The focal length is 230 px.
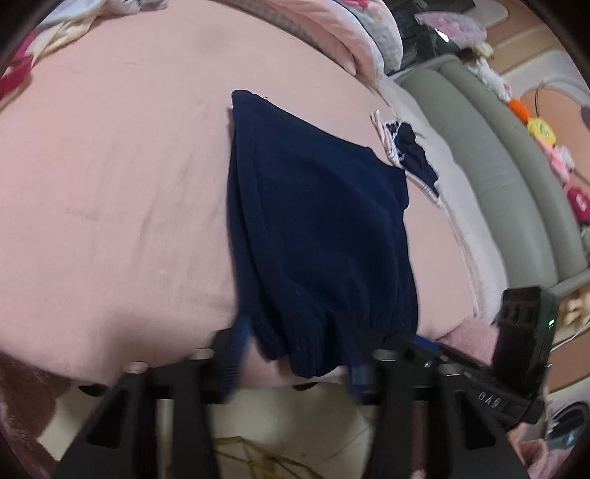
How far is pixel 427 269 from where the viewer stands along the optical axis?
292 millimetres

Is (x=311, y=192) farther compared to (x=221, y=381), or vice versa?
(x=311, y=192)

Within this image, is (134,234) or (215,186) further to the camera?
(215,186)

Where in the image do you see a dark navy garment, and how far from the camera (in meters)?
(316, 228), 0.153 meters

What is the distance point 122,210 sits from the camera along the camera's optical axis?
9.6 cm

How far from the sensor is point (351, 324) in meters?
0.097

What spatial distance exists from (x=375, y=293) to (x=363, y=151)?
0.178 meters

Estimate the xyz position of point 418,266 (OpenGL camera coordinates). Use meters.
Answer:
(0.173, -0.022, -0.275)

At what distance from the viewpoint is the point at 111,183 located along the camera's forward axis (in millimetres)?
95

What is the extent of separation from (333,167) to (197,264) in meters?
0.134

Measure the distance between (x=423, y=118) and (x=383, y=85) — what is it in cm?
25.2

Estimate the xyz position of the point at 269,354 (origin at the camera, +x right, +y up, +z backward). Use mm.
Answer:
(-13, -58, -116)

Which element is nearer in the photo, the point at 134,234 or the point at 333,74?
the point at 134,234

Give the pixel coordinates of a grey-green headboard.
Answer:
[508,177]

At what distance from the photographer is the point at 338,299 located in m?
0.137

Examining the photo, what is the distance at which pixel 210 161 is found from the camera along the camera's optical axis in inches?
5.56

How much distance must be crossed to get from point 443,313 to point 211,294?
34.0 cm

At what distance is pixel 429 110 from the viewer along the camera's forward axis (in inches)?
34.80

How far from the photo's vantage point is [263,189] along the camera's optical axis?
143 millimetres
